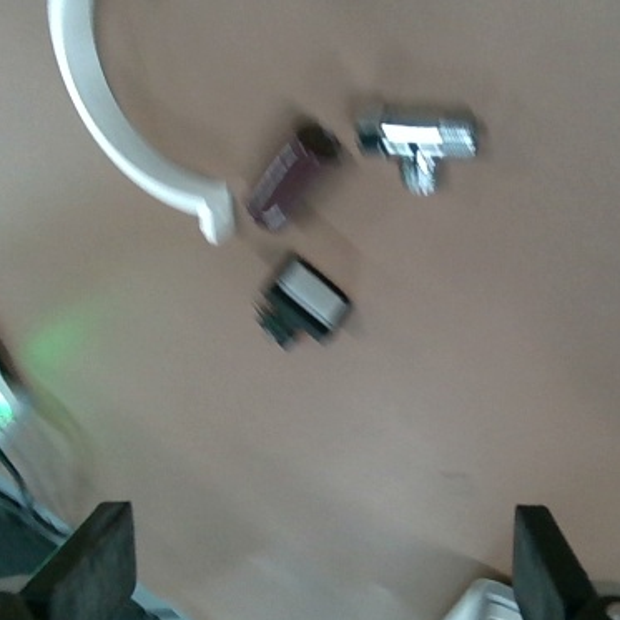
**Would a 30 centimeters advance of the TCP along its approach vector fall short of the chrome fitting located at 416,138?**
no

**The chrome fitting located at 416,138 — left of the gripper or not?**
no

